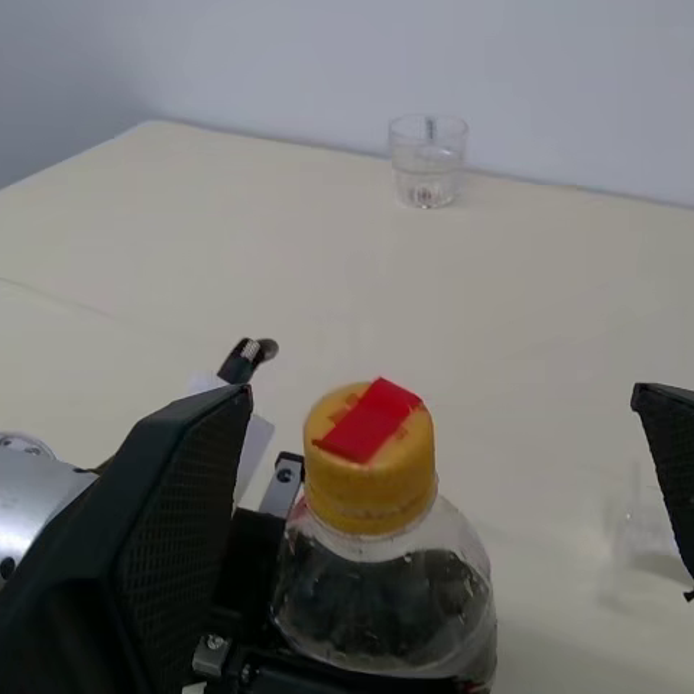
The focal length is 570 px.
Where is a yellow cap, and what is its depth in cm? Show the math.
Pixel: (367, 451)
Endpoints: (304, 459), (434, 459)
Span in the image = 434 - 304 = 130 px
Physical span ≈ 2.5 cm
Depth = focal length * physical span / span in the image = 570 * 2.5 / 130 = 11.0 cm
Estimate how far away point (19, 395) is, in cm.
42.7
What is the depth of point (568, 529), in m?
0.34
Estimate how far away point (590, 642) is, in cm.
28.4
